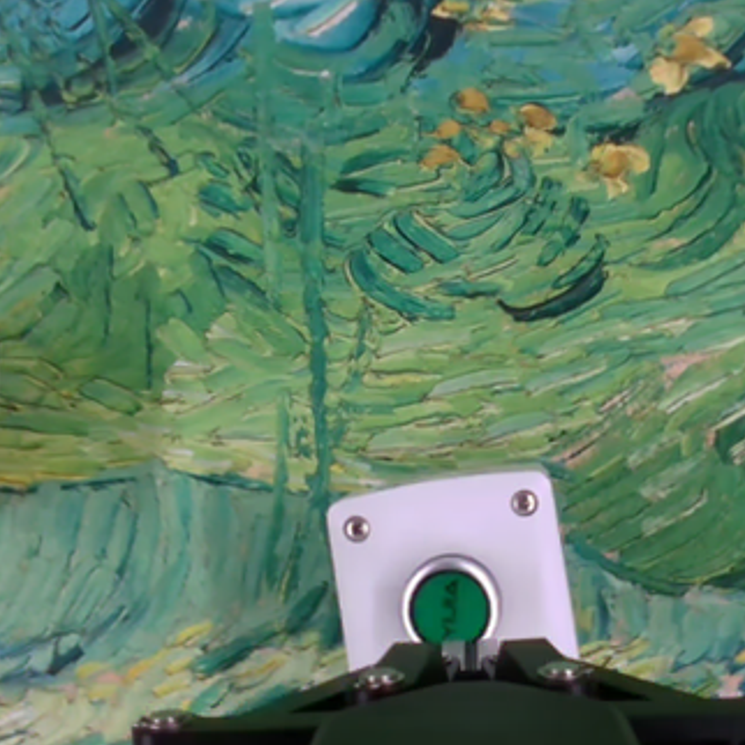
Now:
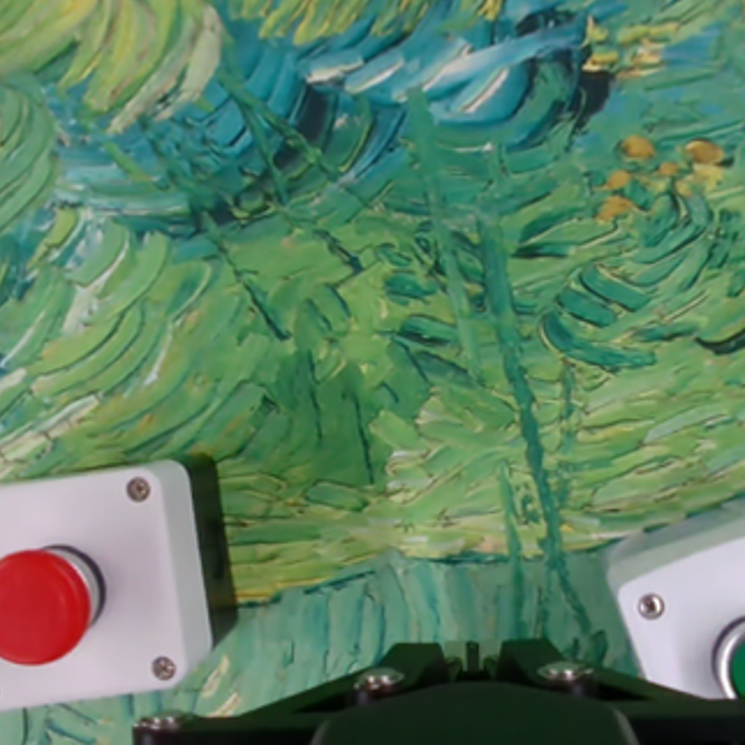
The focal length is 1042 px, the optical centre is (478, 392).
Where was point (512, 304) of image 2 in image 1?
[322, 235]
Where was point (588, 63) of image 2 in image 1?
[438, 9]
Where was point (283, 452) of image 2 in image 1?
[66, 342]
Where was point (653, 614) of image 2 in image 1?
[358, 538]
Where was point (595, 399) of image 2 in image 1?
[388, 344]
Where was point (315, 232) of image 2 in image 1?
[138, 128]
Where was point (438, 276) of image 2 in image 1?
[253, 194]
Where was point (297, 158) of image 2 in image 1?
[133, 52]
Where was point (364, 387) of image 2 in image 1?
[159, 291]
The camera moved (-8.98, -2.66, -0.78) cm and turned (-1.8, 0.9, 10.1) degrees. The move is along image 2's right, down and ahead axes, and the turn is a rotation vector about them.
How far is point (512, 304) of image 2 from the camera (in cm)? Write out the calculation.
Same point in image 1: (322, 235)
Lens distortion: small
Without the rotation = (322, 235) rotated by (1.8, -0.9, -10.1) degrees = (276, 233)
Disparity in x = 276 - 512 = -236 px
Pixels from centre = 276 - 478 = -202 px
Depth = (focal length * move right - pixels from centre * move ahead) / disparity = (1042 * (-8.98) - (-202) * (-0.78)) / (-236) = (-9357.16 - 157.56) / (-236) = -9514.72 / (-236) = 40.3 cm
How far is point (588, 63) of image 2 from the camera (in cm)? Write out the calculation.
Same point in image 1: (438, 9)
Lens distortion: small
Without the rotation = (438, 9) rotated by (1.8, -0.9, -10.1) degrees = (351, -14)
Disparity in x = 351 - 588 = -237 px
Pixels from centre = 351 - 478 = -127 px
Depth = (focal length * move right - pixels from centre * move ahead) / disparity = (1042 * (-8.98) - (-127) * (-0.78)) / (-237) = (-9357.16 - 99.06) / (-237) = -9456.22 / (-237) = 39.9 cm
